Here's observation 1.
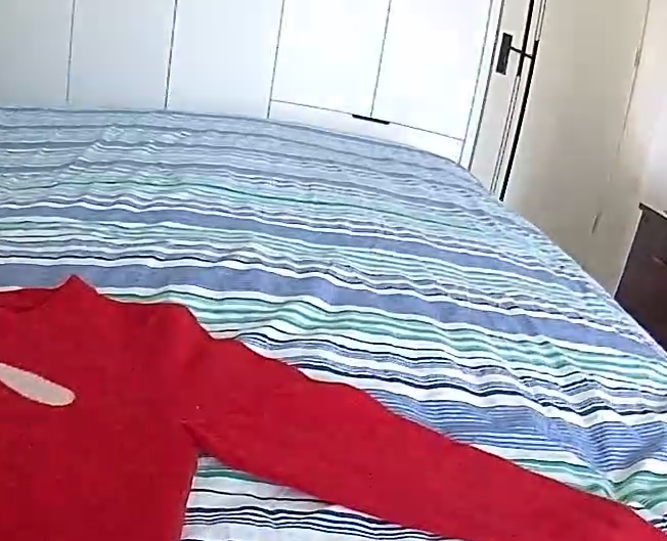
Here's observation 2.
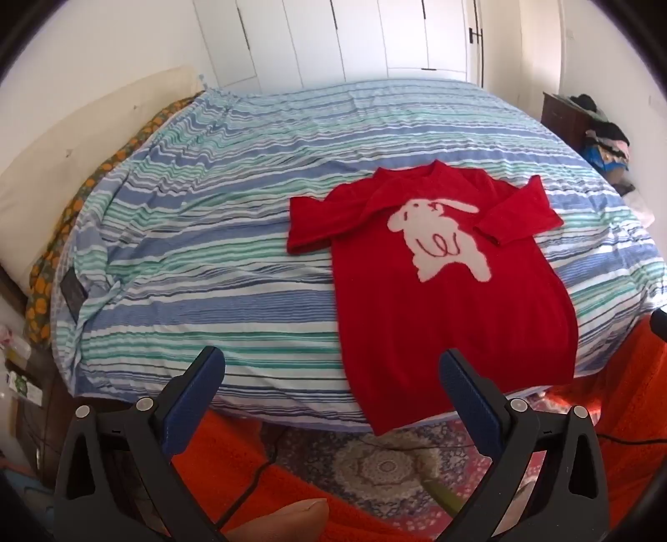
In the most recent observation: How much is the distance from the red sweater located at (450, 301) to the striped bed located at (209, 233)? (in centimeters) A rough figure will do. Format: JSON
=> {"result_cm": 48}
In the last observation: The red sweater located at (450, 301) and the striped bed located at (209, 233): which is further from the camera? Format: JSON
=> {"result": "striped bed"}
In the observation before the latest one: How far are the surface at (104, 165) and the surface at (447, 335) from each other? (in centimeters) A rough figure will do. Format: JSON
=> {"result_cm": 69}
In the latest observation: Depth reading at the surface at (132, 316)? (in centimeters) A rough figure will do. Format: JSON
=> {"result_cm": 39}
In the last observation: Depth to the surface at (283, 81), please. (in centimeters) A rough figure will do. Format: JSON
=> {"result_cm": 187}
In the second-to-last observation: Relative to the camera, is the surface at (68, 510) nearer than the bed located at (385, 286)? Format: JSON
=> {"result": true}
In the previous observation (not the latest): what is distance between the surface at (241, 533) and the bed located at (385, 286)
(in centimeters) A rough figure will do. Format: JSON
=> {"result_cm": 43}
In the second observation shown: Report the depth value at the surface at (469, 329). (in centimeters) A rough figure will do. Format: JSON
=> {"result_cm": 28}
